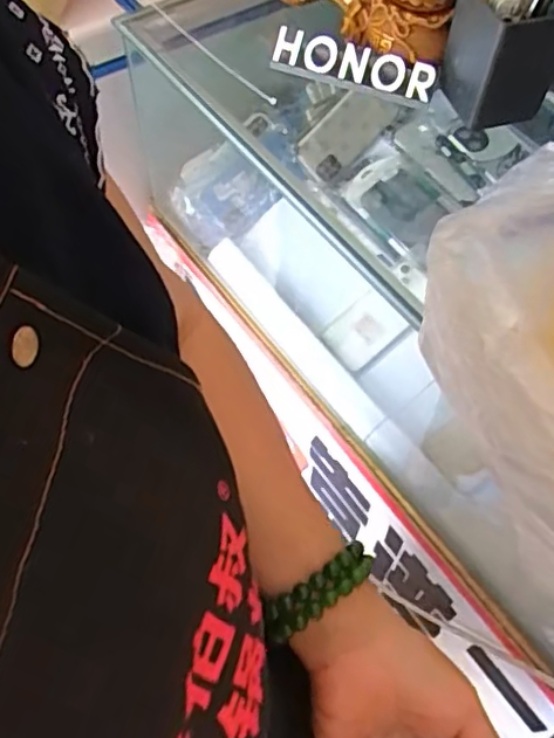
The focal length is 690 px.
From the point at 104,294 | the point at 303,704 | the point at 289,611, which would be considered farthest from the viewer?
the point at 303,704

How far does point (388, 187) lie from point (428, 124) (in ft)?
0.385

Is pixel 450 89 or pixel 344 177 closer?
pixel 450 89

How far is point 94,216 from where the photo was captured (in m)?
0.234

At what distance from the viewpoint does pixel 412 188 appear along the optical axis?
951 mm

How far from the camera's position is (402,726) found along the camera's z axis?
403 mm

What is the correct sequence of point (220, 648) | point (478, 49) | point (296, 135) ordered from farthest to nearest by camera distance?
point (296, 135) → point (478, 49) → point (220, 648)

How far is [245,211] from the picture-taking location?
3.219ft

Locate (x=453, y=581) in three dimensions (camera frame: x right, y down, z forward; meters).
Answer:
(0.203, 0.239, 0.809)

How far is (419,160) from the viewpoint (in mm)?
978

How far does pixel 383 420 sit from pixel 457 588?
0.205 m

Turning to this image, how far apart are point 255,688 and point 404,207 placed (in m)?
0.778

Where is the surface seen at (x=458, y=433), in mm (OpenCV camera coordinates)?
(219, 75, 832)

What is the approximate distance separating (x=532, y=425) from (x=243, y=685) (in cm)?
20.3

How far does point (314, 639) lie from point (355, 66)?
1.890 feet

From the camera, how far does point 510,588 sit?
31.12 inches

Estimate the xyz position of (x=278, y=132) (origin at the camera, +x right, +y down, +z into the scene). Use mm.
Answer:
(2, -340, 958)

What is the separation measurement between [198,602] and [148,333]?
9.8 centimetres

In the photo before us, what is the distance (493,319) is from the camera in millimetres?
385

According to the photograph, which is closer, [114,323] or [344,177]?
[114,323]

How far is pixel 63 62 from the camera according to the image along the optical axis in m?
0.283

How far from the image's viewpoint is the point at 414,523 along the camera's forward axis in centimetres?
82.8
